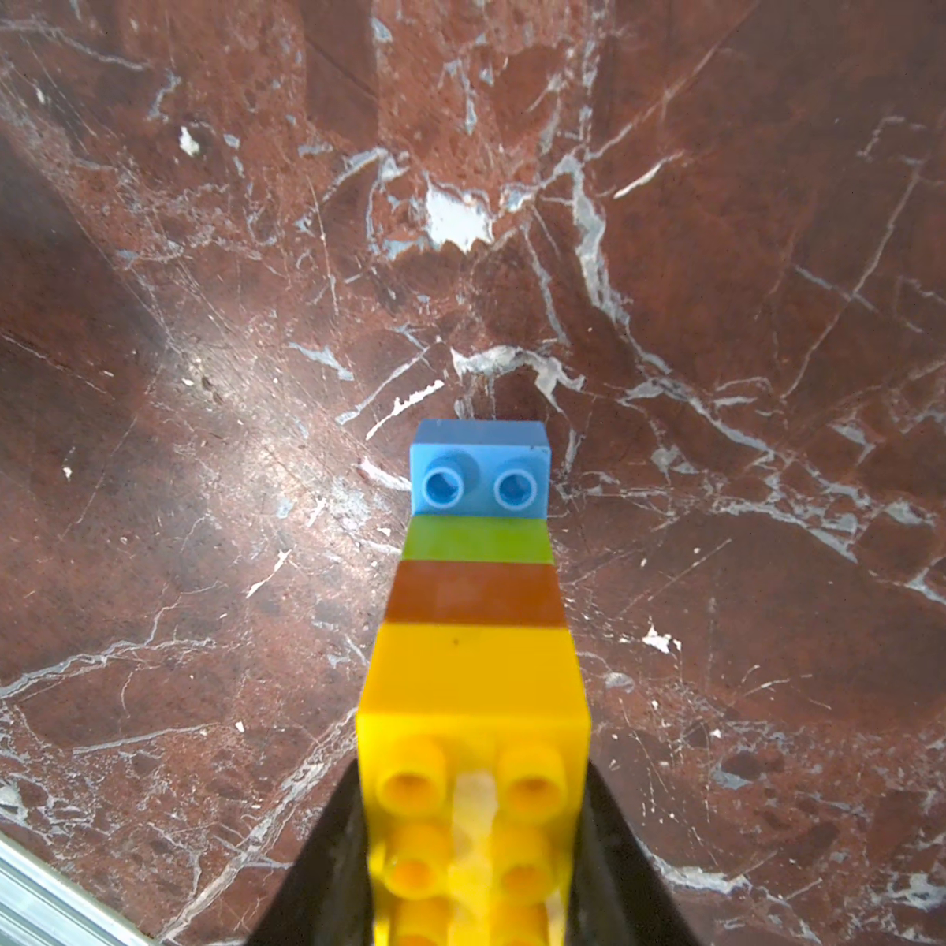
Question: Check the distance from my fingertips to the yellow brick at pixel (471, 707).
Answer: Close to 2.8 centimetres.

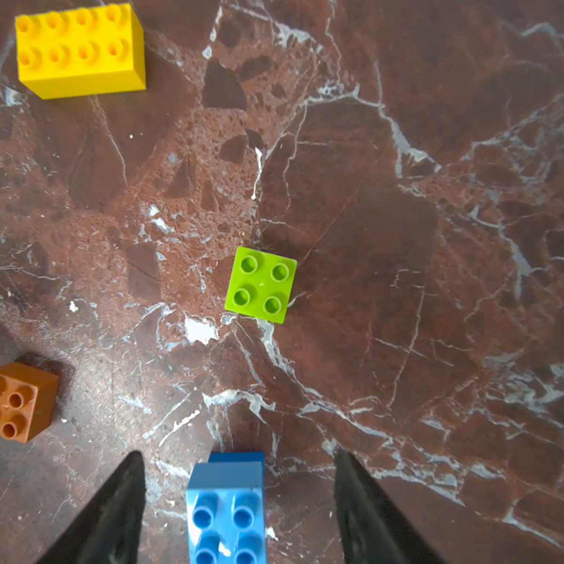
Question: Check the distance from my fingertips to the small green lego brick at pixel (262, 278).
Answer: Close to 8.8 centimetres.

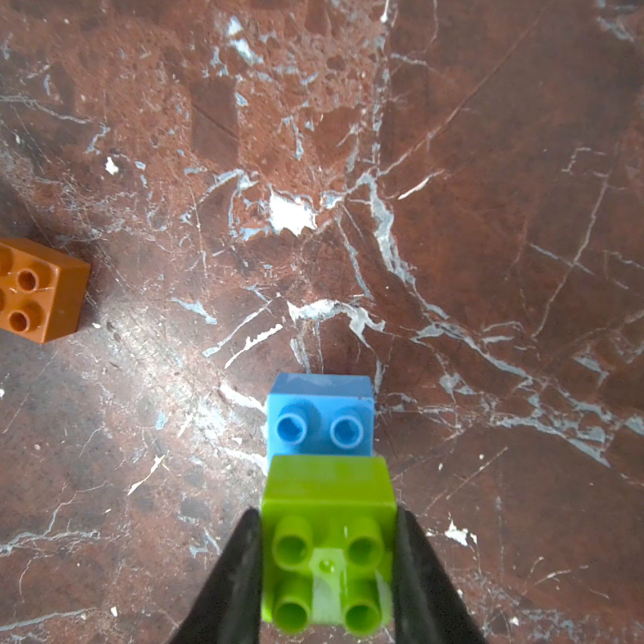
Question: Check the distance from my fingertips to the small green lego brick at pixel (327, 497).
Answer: Close to 1.2 centimetres.

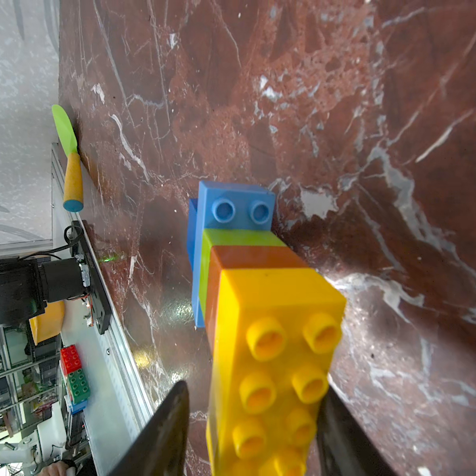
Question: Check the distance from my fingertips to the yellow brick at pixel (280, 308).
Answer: Close to 4.4 centimetres.

